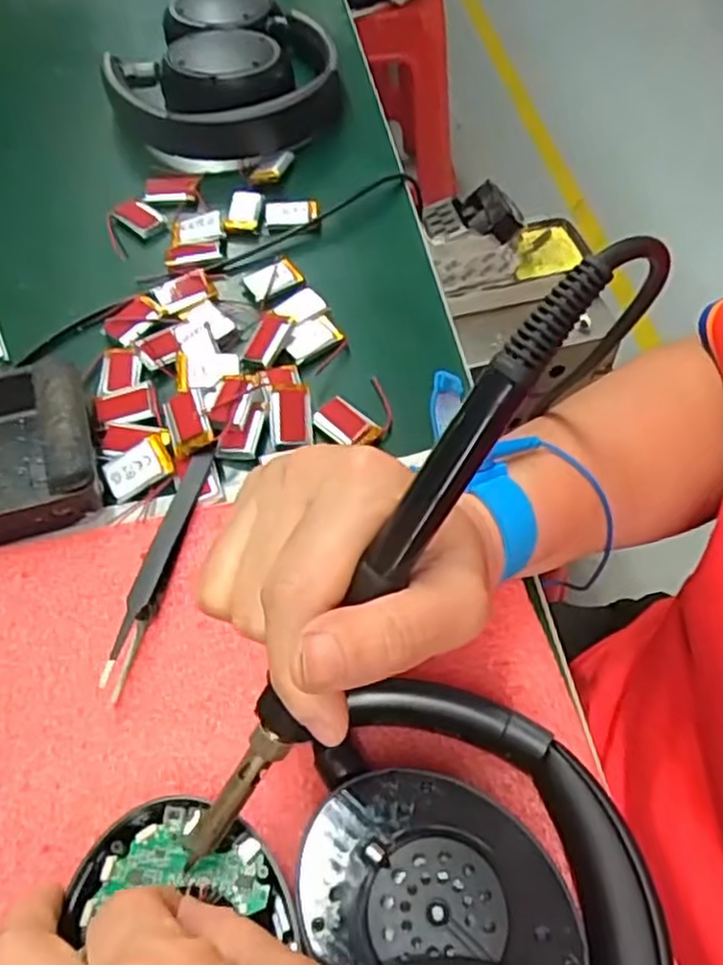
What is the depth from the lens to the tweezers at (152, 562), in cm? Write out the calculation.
Edges: (211, 448), (111, 699)
Actual span across the line of sight ≈ 11.3 cm
Apparent span = √((211 − 111)² + (699 − 448)²) = 270 px
Focal length ≈ 750 px
Depth = focal length × actual span ÷ apparent span = 750 × 11.3 ÷ 270 = 31.4 cm
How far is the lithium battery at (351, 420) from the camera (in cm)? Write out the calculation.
Edges: (320, 407), (371, 445)
Actual span across the line of sight ≈ 3.1 cm
Apparent span = √((371 − 320)² + (445 − 407)²) = 64 px
Depth = focal length × actual span ÷ apparent span = 750 × 3.1 ÷ 64 = 36.3 cm
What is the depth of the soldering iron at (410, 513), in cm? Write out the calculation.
Edges: (659, 239), (188, 838)
Actual span across the line of sight ≈ 20.6 cm
Apparent span = √((659 − 188)² + (838 − 239)²) = 762 px
Depth = focal length × actual span ÷ apparent span = 750 × 20.6 ÷ 762 = 20.3 cm
